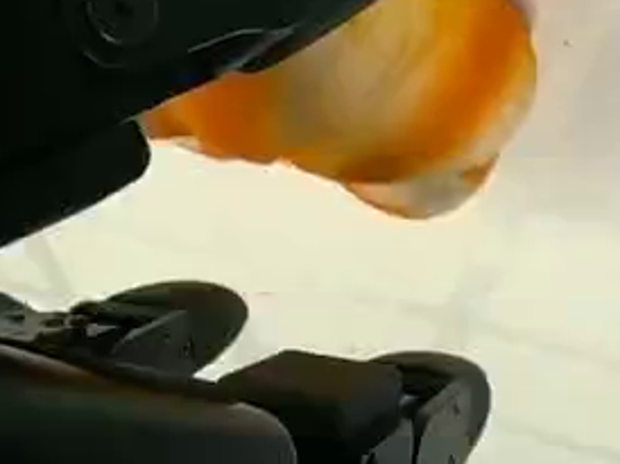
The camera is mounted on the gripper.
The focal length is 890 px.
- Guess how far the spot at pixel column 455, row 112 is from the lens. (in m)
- about 0.169 m
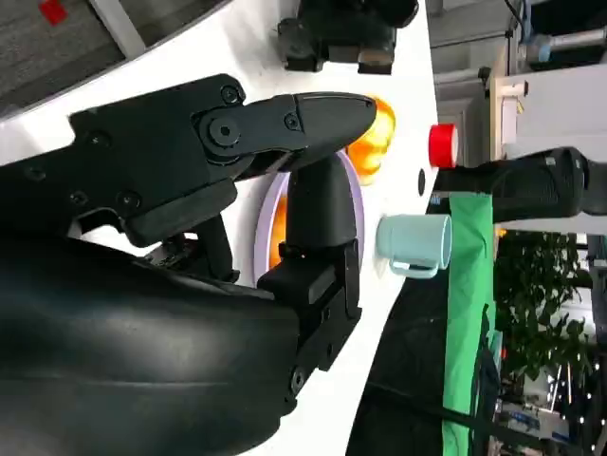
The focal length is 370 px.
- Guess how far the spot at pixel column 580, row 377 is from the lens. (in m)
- about 4.439 m
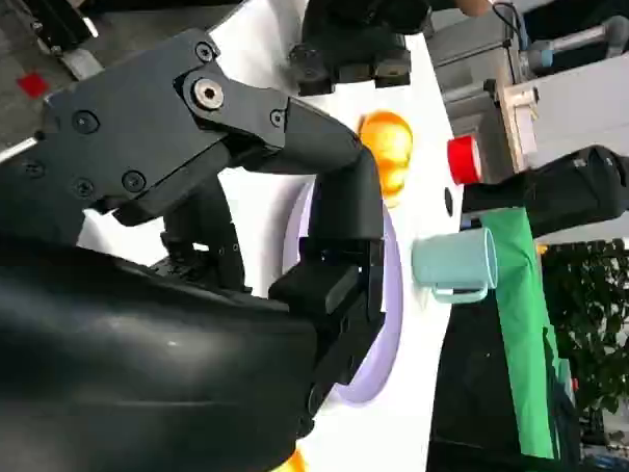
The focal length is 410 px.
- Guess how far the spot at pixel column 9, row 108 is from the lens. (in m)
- about 0.853 m
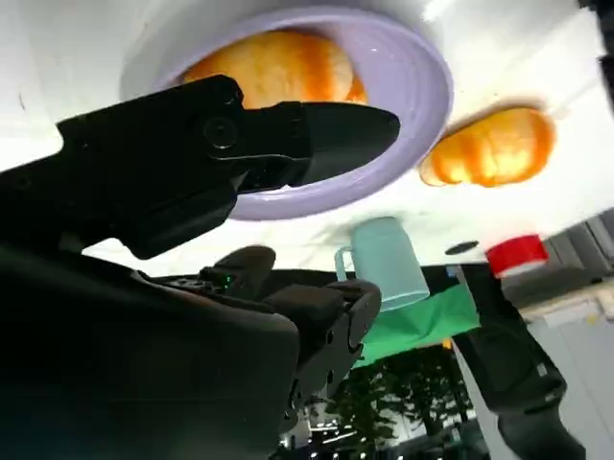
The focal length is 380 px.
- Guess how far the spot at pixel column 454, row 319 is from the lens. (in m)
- about 1.011 m
